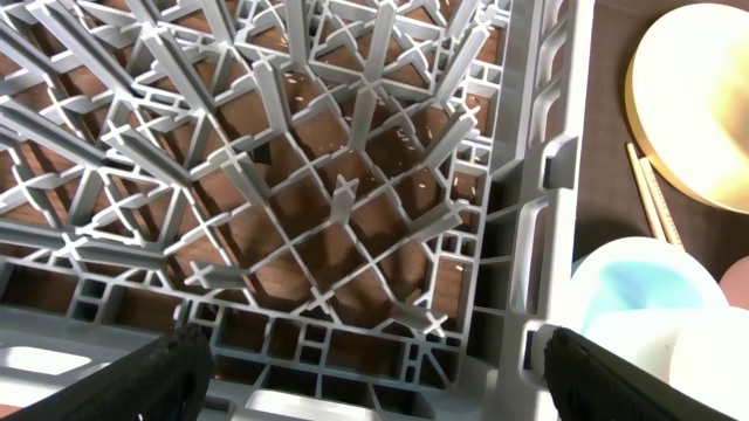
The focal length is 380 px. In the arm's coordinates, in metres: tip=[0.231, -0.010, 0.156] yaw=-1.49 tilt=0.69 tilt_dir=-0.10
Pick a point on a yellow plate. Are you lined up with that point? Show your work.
Yellow plate: pixel (687, 74)
Where the gripper would land, going straight down: (340, 315)
Gap right in the picture ≈ 0.285 m
Gap up in the picture ≈ 0.196 m
Picture right, in the arm's axes = (cos(yaw), sin(yaw)) = (cos(-1.49), sin(-1.49)) = (0.081, -0.997)
Picture up, in the arm's axes = (-sin(yaw), cos(yaw)) = (0.997, 0.081)
Move = gap right × picture right + gap up × picture up = 0.285 × (0.081, -0.997) + 0.196 × (0.997, 0.081) = (0.218, -0.268) m
Goal = tip + move = (0.231, -0.010) + (0.218, -0.268) = (0.449, -0.278) m
Distance to move = √(0.218² + (-0.268)²) = 0.345 m
Lined up (within 0.02 m)? 0.345 ≥ 0.02, so no
